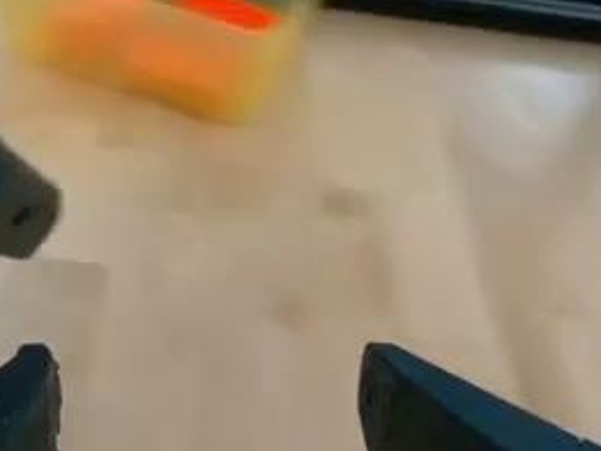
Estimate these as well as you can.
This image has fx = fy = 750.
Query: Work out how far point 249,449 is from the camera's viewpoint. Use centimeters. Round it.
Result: 29
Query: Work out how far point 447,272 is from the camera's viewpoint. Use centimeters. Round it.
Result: 39
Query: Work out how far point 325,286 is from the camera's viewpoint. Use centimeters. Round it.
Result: 37
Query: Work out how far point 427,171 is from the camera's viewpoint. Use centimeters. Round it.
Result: 45
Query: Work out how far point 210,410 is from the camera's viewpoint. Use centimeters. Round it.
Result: 30
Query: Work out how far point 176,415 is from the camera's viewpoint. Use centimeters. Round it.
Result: 30
